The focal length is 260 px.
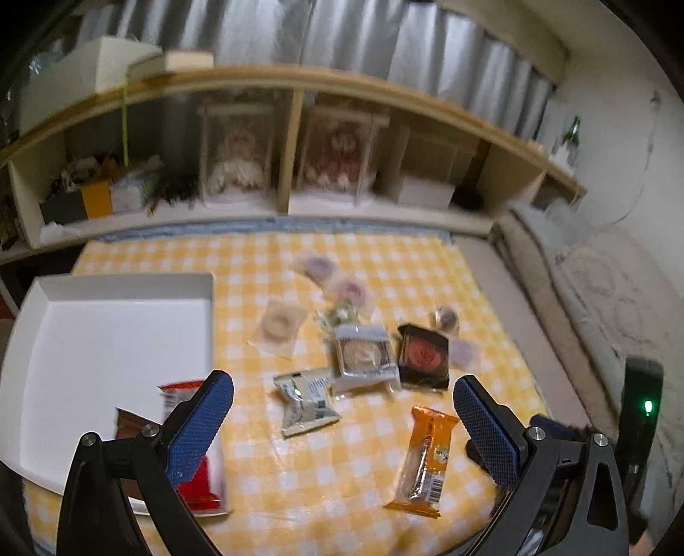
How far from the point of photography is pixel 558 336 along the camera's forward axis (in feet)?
1.438

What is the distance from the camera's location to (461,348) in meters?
0.361

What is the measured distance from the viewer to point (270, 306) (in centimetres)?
33.8

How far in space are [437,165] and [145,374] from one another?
74.8 cm

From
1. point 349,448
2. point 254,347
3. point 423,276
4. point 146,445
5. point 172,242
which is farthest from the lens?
point 423,276

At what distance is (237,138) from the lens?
0.418 meters

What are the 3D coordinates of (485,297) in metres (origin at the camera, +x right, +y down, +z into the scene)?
(0.275, 0.000, 0.465)

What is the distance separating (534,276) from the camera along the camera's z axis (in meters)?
0.506

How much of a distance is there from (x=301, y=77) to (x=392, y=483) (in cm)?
54.8

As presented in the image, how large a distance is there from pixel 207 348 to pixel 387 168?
1.923 ft

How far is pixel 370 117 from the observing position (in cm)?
42.6

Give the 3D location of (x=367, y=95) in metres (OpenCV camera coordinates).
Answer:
(0.040, -0.337, 0.346)

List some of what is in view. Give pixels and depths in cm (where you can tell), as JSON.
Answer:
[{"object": "grey-framed packet", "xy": [364, 357], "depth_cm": 29.4}, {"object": "long low wooden shelf", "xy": [295, 141]}, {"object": "red round cake", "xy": [423, 357], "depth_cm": 31.5}, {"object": "shallow white box", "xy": [107, 324]}, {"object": "small silver packet", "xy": [306, 400], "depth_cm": 24.5}]

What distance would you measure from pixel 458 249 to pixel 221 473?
1.851 ft

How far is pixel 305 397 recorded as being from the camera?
0.246m

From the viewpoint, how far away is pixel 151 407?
0.202m

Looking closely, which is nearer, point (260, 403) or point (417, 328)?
point (260, 403)

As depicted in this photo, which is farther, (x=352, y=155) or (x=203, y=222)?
(x=352, y=155)
